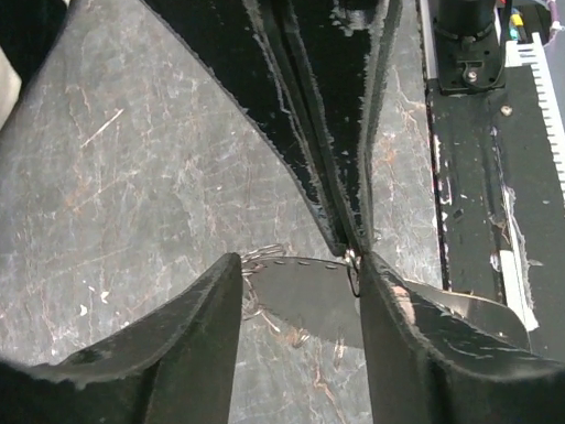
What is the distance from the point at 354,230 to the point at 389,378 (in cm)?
4.9

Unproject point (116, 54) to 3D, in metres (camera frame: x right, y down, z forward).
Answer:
(-0.226, -0.215, 0.653)

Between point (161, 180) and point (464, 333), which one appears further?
point (161, 180)

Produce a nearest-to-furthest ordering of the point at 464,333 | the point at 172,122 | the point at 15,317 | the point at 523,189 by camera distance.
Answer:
1. the point at 464,333
2. the point at 523,189
3. the point at 15,317
4. the point at 172,122

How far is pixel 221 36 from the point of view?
0.287ft

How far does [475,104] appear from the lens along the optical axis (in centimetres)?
49.8

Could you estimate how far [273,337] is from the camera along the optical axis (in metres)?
0.432

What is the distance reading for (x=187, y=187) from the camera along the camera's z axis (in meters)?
0.527

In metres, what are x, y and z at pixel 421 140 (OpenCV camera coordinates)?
(0.146, -0.075, 0.493)

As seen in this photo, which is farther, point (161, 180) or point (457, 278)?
point (161, 180)

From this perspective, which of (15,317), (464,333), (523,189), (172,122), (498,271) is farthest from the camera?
(172,122)

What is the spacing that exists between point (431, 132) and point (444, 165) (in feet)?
0.157

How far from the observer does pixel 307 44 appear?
0.291ft

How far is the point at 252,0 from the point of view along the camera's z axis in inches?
3.30

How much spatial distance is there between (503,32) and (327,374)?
398 millimetres

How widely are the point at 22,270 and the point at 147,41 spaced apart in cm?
33.7

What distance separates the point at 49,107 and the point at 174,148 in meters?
0.204

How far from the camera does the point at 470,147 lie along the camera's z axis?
476 mm

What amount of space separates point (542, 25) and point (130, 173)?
1.649 feet

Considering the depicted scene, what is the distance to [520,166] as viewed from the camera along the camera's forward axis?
453 mm

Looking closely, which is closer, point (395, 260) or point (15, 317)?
point (395, 260)

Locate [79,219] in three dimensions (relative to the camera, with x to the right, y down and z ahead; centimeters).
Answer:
(-22.4, 0.8, 53.7)

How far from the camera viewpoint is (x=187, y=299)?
105 mm
